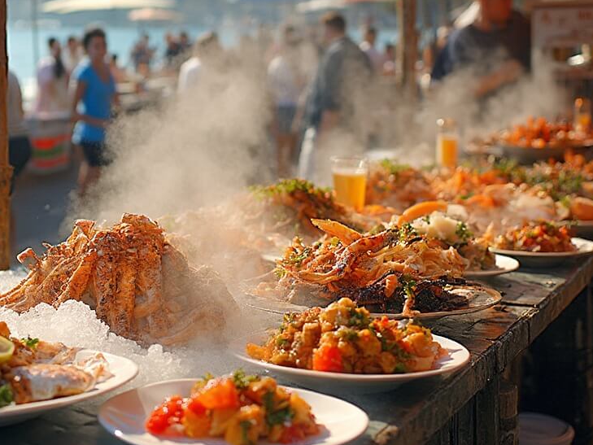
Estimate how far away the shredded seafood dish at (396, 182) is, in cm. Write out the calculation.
Edge pixels: (366, 194), (436, 194)
True size ≈ 29.3 cm
Apparent size = 436 − 366 = 70 px
Focal length ≈ 920 px
Distance from the camera = focal length × true size / apparent size = 920 × 29.3 / 70 = 385.1 cm
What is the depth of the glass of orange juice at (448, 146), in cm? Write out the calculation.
Edge pixels: (448, 118), (447, 167)
True size ≈ 25.3 cm
Apparent size = √((448 − 447)² + (167 − 118)²) = 49 px
Distance from the camera = focal length × true size / apparent size = 920 × 25.3 / 49 = 475.0 cm
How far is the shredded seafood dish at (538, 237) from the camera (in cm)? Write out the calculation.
Edge pixels: (490, 246), (575, 246)
True size ≈ 27.9 cm
Apparent size = 575 − 490 = 85 px
Distance from the camera = focal length × true size / apparent size = 920 × 27.9 / 85 = 302.0 cm
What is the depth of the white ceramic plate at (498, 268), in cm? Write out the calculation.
Edge pixels: (465, 275), (518, 260)
True size ≈ 16.3 cm
Apparent size = √((518 − 465)² + (275 − 260)²) = 55 px
Distance from the camera = focal length × true size / apparent size = 920 × 16.3 / 55 = 272.7 cm
